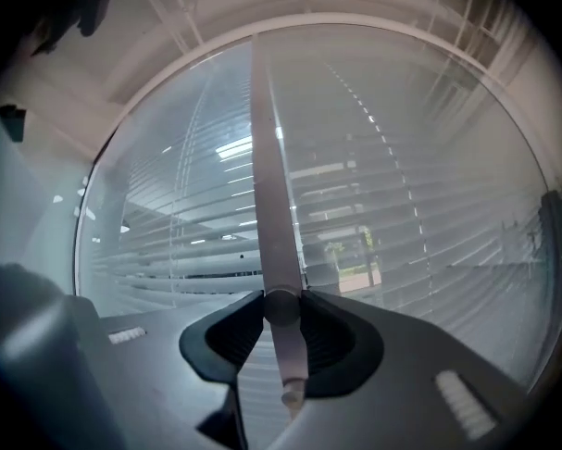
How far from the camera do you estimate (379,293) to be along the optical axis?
0.387 ft

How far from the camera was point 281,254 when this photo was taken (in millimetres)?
107

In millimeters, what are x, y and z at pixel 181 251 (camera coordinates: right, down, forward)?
(-147, 40, 183)

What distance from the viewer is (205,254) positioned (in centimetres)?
17.3

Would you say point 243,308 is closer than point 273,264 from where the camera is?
Yes

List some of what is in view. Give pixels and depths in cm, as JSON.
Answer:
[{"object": "slim grey tilt wand", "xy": [269, 223], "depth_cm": 11.2}]

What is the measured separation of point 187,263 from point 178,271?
0.025 metres

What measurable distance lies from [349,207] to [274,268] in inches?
3.96

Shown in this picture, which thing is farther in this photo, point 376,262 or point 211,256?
point 211,256

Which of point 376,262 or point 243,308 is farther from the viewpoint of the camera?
point 376,262

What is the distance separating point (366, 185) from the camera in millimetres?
140

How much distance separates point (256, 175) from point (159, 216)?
0.217m

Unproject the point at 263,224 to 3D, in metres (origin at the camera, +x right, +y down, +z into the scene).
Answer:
(-0.014, 0.000, 0.113)

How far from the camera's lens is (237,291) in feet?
0.505

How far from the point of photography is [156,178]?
0.743 ft

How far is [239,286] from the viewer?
0.506ft

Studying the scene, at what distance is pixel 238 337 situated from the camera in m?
0.068
